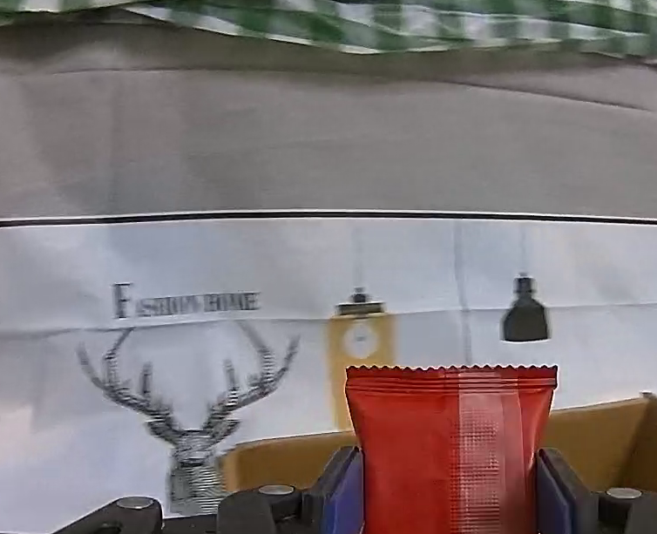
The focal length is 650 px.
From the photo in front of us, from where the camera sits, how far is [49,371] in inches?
19.97

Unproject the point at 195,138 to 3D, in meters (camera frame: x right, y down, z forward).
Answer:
(-0.115, -0.109, 0.537)

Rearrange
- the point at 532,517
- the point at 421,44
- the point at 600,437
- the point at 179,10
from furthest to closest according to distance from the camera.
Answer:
the point at 421,44, the point at 179,10, the point at 600,437, the point at 532,517

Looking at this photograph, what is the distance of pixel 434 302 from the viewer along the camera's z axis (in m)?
0.586

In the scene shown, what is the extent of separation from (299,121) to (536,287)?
0.277 m

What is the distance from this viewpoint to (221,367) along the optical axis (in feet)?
1.810

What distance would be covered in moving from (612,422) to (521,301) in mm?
239

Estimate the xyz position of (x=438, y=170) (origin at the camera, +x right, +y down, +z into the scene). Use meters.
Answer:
(0.100, -0.090, 0.588)

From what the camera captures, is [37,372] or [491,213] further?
[491,213]

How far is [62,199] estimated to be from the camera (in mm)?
508

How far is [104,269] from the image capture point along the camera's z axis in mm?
521

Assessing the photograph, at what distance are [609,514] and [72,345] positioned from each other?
49.3 cm

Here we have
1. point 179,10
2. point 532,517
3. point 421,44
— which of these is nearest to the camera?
point 532,517

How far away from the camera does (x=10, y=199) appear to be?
19.33 inches

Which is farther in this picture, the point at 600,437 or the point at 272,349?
the point at 272,349

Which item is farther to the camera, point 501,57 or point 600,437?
point 501,57

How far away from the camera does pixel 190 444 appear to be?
511 millimetres

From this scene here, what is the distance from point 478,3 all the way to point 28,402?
54.4 cm

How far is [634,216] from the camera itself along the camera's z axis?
2.098ft

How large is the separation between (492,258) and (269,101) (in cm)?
25.3

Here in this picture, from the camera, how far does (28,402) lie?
1.662 feet

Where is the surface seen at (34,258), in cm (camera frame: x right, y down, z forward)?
(-24.5, -1.0, 49.8)

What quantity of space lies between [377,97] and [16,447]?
1.405ft
